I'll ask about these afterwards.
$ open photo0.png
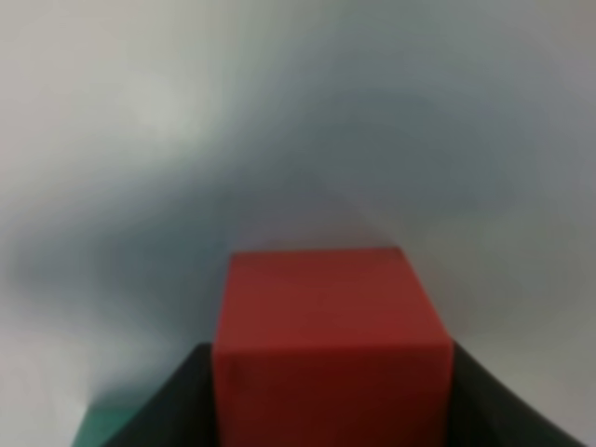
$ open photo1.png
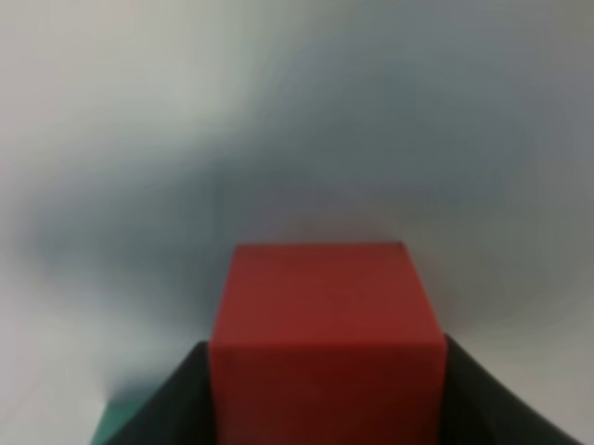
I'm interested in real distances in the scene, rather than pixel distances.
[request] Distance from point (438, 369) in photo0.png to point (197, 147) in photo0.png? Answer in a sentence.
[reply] distance from point (197, 147) in photo0.png to point (438, 369) in photo0.png is roughly 6.9cm
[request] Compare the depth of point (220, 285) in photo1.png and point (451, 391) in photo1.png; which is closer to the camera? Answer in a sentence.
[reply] Of point (220, 285) in photo1.png and point (451, 391) in photo1.png, nearest the camera position is point (451, 391) in photo1.png.
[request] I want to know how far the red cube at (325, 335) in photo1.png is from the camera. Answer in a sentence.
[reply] The camera sees the red cube at (325, 335) in photo1.png at a depth of 10.4cm.
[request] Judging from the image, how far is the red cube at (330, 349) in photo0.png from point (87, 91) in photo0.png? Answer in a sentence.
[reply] Going straight from the red cube at (330, 349) in photo0.png to point (87, 91) in photo0.png covers 7.5cm.
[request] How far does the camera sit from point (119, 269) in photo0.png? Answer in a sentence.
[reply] Point (119, 269) in photo0.png appears at a camera distance of 13.6cm.
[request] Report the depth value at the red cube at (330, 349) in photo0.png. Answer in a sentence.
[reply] The scene depth at the red cube at (330, 349) in photo0.png is 9.9cm.
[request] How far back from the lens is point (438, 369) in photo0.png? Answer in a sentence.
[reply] The depth of point (438, 369) in photo0.png is 10.2cm.
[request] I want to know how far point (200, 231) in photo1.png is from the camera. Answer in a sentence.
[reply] The range from the camera to point (200, 231) in photo1.png is 12.9cm.
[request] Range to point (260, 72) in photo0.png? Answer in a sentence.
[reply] The scene depth at point (260, 72) in photo0.png is 12.1cm.
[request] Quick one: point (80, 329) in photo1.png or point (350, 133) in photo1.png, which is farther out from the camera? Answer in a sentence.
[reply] Depth comparison of point (350, 133) in photo1.png and point (80, 329) in photo1.png: the farther is point (80, 329) in photo1.png.
